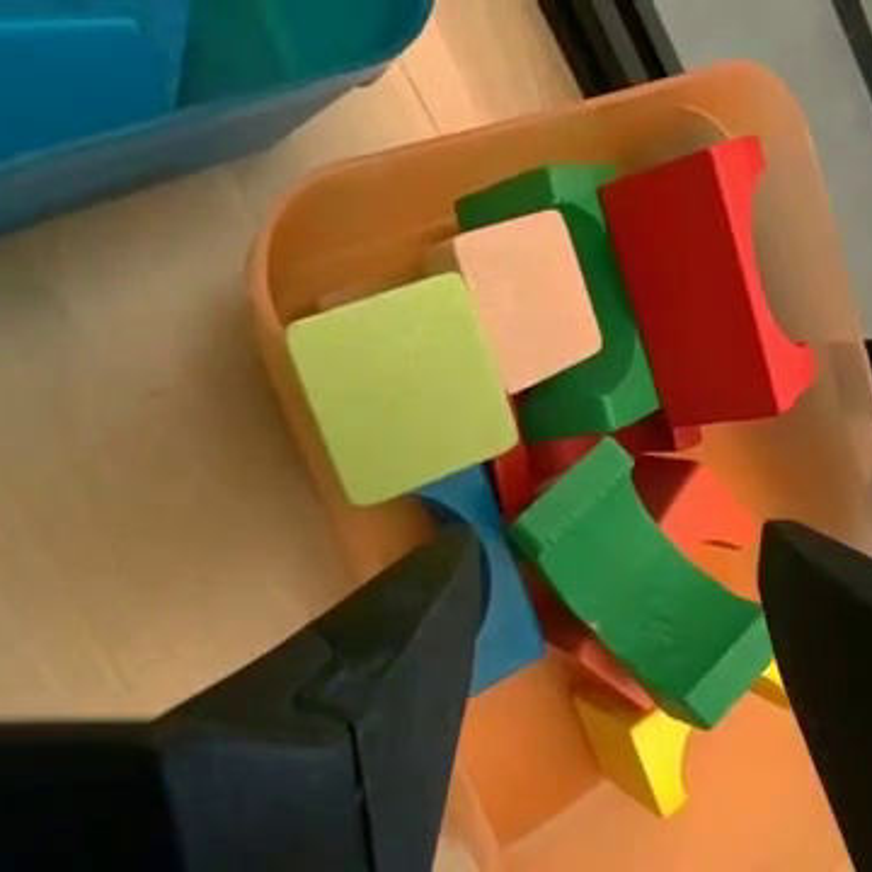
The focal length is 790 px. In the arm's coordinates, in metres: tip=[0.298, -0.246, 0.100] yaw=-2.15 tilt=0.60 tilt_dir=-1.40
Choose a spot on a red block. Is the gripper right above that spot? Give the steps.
Red block: pixel (735, 371)
Where the gripper would land: (392, 516)
Offset right in the picture ≈ 0.061 m
Offset up in the picture ≈ 0.034 m
Picture right, in the arm's axes = (cos(yaw), sin(yaw)) = (cos(-2.15), sin(-2.15)) = (-0.547, -0.837)
Picture up, in the arm's axes = (-sin(yaw), cos(yaw)) = (0.837, -0.547)
Move = offset right × picture right + offset up × picture up = 0.061 × (-0.547, -0.837) + 0.034 × (0.837, -0.547) = (-0.005, -0.070) m
Target = tip + move = (0.298, -0.246) + (-0.005, -0.070) = (0.293, -0.316) m
Distance to move = √((-0.005)² + (-0.070)²) = 0.070 m
Lined up (within 0.02 m)? 0.070 ≥ 0.02, so no
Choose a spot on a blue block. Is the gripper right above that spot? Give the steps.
Blue block: pixel (459, 497)
Where the gripper would land: (392, 516)
Offset right in the picture ≈ 0.006 m
Offset up in the picture ≈ 0.006 m
Picture right, in the arm's axes = (cos(yaw), sin(yaw)) = (cos(-2.15), sin(-2.15)) = (-0.547, -0.837)
Picture up, in the arm's axes = (-sin(yaw), cos(yaw)) = (0.837, -0.547)
Move = offset right × picture right + offset up × picture up = 0.006 × (-0.547, -0.837) + 0.006 × (0.837, -0.547) = (0.002, -0.008) m
Target = tip + move = (0.298, -0.246) + (0.002, -0.008) = (0.300, -0.254) m
Distance to move = √(0.002² + (-0.008)²) = 0.008 m
Lined up (within 0.02 m)? 0.008 < 0.02, so yes
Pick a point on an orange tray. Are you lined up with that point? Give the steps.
Orange tray: pixel (546, 819)
Where the gripper would land: (392, 516)
Offset right in the picture ≈ 0.044 m
Offset up in the picture ≈ -0.086 m
Picture right, in the arm's axes = (cos(yaw), sin(yaw)) = (cos(-2.15), sin(-2.15)) = (-0.547, -0.837)
Picture up, in the arm's axes = (-sin(yaw), cos(yaw)) = (0.837, -0.547)
Move = offset right × picture right + offset up × picture up = 0.044 × (-0.547, -0.837) + (-0.086) × (0.837, -0.547) = (-0.096, 0.010) m
Target = tip + move = (0.298, -0.246) + (-0.096, 0.010) = (0.202, -0.236) m
Distance to move = √((-0.096)² + 0.010²) = 0.097 m
Lined up (within 0.02 m)? 0.097 ≥ 0.02, so no
